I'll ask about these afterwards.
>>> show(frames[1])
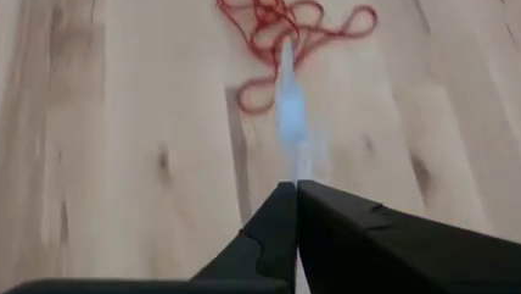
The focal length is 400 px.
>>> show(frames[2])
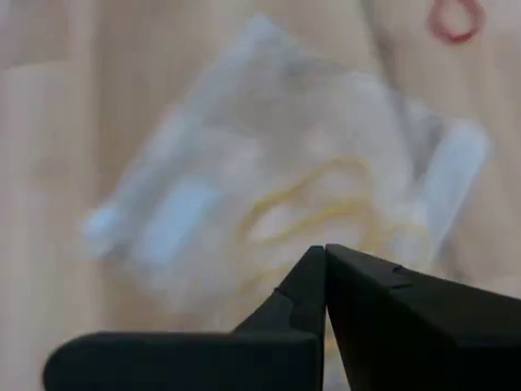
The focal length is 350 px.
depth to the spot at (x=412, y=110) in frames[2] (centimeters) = 19
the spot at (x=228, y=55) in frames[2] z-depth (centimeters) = 21
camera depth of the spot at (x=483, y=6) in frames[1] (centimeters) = 34
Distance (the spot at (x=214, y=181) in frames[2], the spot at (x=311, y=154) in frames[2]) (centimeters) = 5
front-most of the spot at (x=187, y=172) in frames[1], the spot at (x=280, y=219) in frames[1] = spot at (x=280, y=219) in frames[1]
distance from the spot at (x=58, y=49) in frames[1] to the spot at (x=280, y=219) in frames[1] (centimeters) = 29
